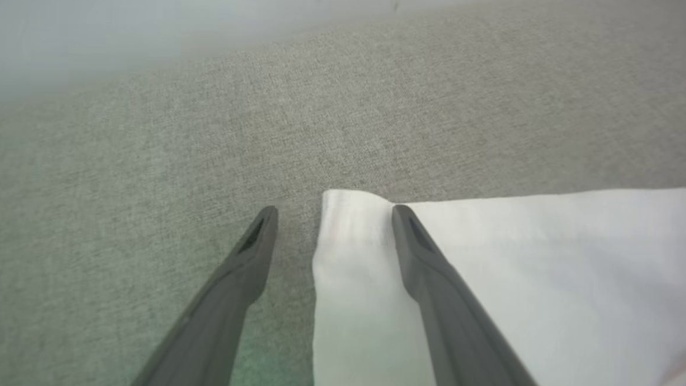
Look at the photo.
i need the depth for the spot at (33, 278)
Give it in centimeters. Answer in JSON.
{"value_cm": 8.9}
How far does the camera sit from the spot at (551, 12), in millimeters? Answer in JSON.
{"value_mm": 187}
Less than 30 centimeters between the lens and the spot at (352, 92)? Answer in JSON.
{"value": true}
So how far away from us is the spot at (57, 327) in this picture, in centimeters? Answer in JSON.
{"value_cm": 8.3}
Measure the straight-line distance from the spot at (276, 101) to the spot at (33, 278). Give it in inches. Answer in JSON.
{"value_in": 4.5}
